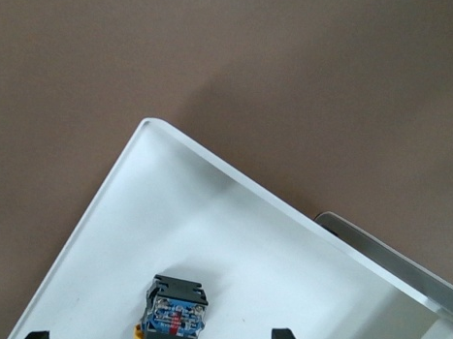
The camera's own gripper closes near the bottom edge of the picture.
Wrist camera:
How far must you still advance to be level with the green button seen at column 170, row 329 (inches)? ~2.5 in
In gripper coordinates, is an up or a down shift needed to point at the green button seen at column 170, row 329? down
